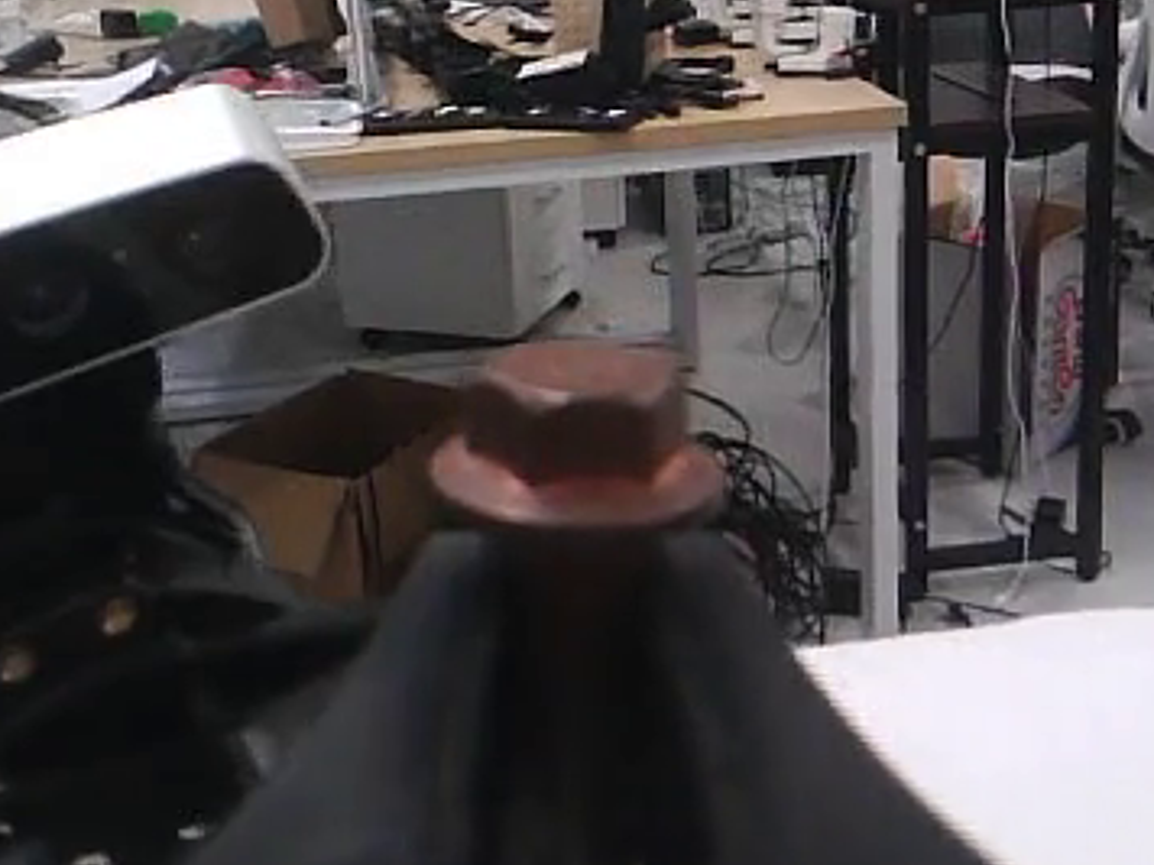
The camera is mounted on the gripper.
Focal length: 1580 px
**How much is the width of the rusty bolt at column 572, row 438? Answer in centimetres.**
About 1.7 cm.

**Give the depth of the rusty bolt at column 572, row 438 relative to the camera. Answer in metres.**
About 0.107 m.

